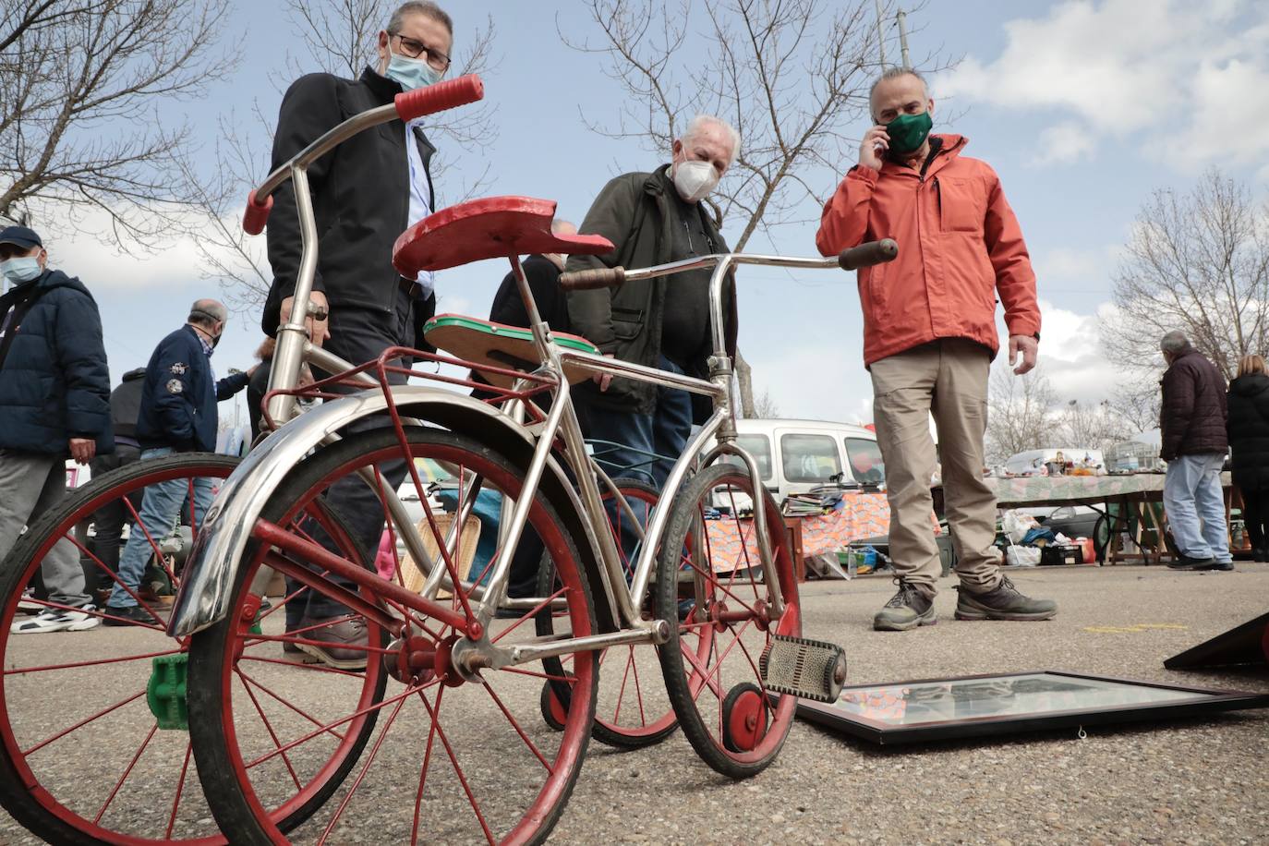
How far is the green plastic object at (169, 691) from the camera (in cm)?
118.5
